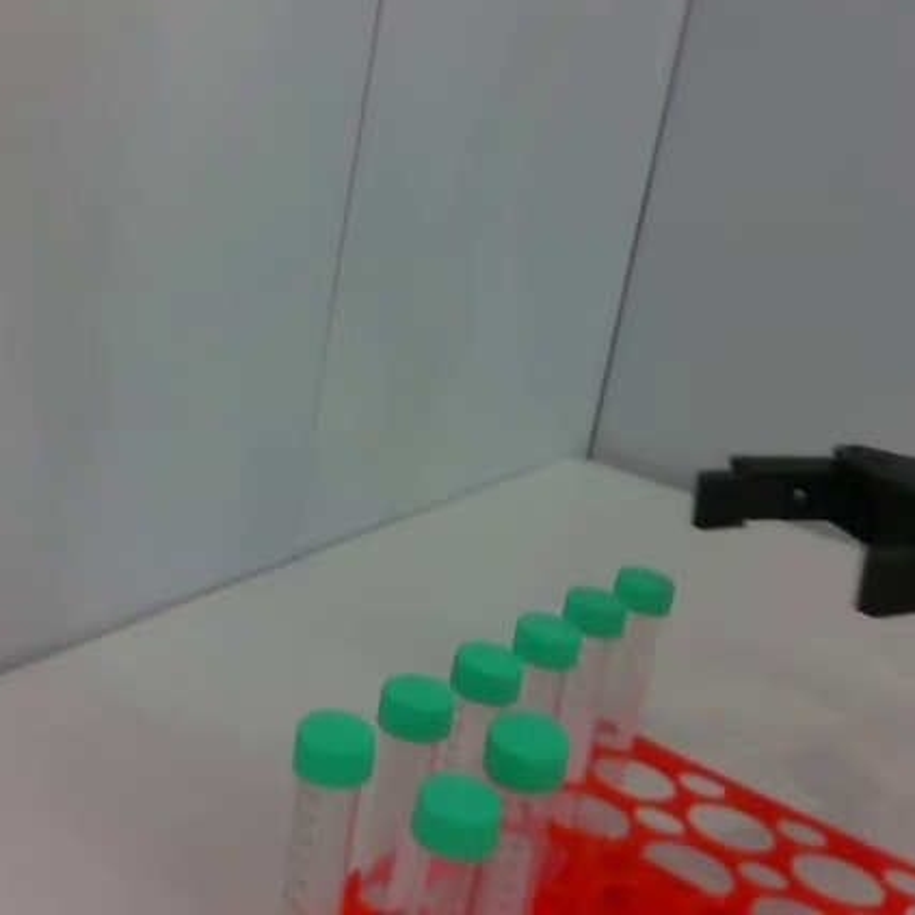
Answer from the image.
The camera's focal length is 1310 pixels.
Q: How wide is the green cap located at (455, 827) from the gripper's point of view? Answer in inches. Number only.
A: 0.8
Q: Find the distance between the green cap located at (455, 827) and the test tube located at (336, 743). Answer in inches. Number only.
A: 1.4
